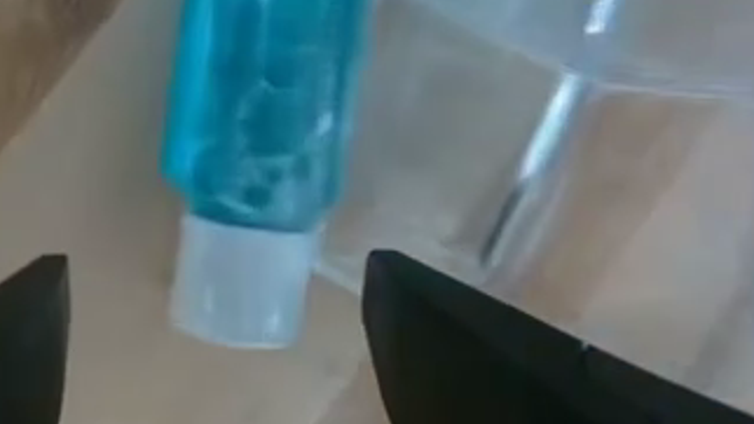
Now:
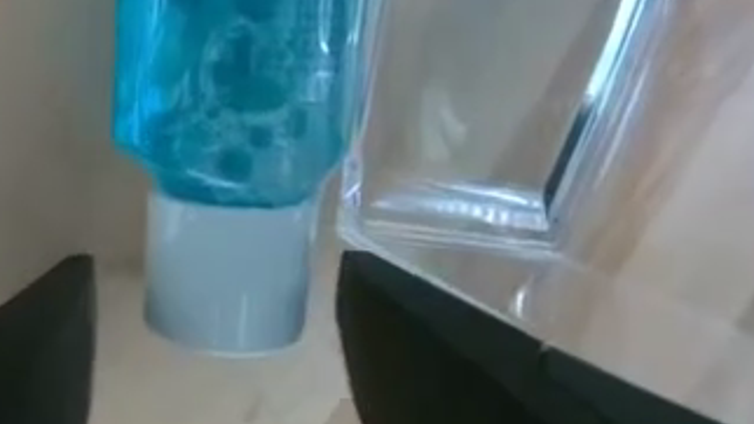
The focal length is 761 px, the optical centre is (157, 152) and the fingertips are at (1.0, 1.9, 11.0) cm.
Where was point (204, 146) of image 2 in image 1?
[233, 178]
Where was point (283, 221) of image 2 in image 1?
[287, 243]
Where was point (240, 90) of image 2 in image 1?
[261, 139]
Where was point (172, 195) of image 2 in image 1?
[201, 215]
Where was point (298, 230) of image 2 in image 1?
[298, 251]
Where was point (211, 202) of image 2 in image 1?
[233, 222]
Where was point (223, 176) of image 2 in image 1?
[246, 202]
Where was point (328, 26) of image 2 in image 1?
[331, 97]
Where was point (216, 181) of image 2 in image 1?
[239, 206]
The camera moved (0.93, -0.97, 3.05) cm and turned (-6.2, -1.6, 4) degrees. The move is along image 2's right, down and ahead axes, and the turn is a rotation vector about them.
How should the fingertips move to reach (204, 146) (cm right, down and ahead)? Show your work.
In image 1: (233, 178)
Lens distortion: small
Without the rotation = (233, 178) rotated by (6.2, 1.6, -4) degrees = (254, 89)
Shift in y = 89 - 146 = -57 px
Pixels from centre = 89 - 152 = -63 px
Depth = (focal length * move down - pixels from centre * move ahead) / shift = (761 * (-0.97) - (-63) * 3.05) / (-57) = (-738.17 - (-192.15)) / (-57) = -546.02 / (-57) = 9.6 cm
Right of the camera = (x - centre x) * depth / focal length = (204 - 157) * 9.6 / 761 = 0.6 cm
Down from the camera = (y - centre y) * depth / focal length = (146 - 152) * 9.6 / 761 = -0.1 cm
Offset = (right, down, depth) - fingertips = (0.6, -0.1, 9.6) - (1.0, 1.9, 11.0) = (-0.4, -2.0, -1.4) cm
Would the fingertips close on that exact spot? no
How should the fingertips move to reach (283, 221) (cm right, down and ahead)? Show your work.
In image 1: (287, 243)
Lens distortion: small
Without the rotation = (287, 243) rotated by (6.2, 1.6, -4) degrees = (311, 151)
Shift in y = 151 - 221 = -70 px
Pixels from centre = 151 - 152 = -1 px
Depth = (focal length * move down - pixels from centre * move ahead) / shift = (761 * (-0.97) - (-1) * 3.05) / (-70) = (-738.17 - (-3.05)) / (-70) = -735.12 / (-70) = 10.5 cm
Right of the camera = (x - centre x) * depth / focal length = (283 - 157) * 10.5 / 761 = 1.7 cm
Down from the camera = (y - centre y) * depth / focal length = (221 - 152) * 10.5 / 761 = 1.0 cm
Offset = (right, down, depth) - fingertips = (1.7, 1.0, 10.5) - (1.0, 1.9, 11.0) = (0.7, -0.9, -0.5) cm
Would the fingertips close on that exact spot? maybe
